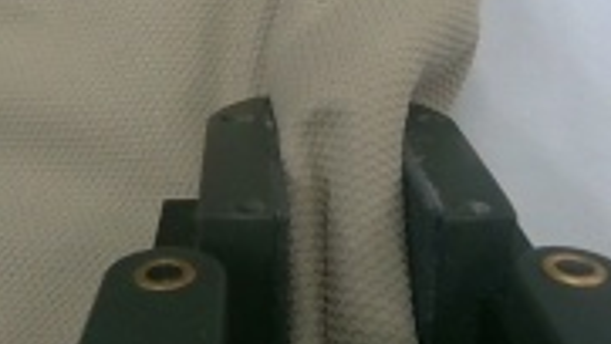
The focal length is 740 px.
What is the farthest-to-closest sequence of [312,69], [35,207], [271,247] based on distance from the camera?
[35,207]
[312,69]
[271,247]

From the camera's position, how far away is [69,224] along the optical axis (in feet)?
0.399

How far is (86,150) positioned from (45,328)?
1.24 inches

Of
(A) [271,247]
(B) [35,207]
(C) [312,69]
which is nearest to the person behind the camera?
(A) [271,247]

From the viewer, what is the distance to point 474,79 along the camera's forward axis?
0.422 ft

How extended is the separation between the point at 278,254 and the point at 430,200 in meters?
0.017

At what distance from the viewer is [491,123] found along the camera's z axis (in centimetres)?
12.5

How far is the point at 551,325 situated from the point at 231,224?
3.2 cm

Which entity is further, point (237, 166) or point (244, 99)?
point (244, 99)

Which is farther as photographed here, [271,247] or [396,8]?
[396,8]

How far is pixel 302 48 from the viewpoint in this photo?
4.06 inches

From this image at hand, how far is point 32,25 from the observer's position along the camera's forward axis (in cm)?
13.9

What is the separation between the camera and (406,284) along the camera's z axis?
84 millimetres

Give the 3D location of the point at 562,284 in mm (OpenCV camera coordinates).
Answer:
(25, 11, 72)

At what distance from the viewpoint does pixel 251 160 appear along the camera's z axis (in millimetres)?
90

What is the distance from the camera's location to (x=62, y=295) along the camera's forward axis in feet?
0.381

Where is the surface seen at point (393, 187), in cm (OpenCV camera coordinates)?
(1.0, 0.2, 8.9)

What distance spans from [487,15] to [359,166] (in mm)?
59

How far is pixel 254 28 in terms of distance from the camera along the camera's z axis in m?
0.125

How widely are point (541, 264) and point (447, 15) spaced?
0.041 metres

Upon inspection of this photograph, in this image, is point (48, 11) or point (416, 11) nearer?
point (416, 11)

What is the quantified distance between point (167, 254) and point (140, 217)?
0.047 m

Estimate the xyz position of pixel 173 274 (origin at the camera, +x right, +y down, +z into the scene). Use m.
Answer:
(-0.013, 0.010, 0.074)
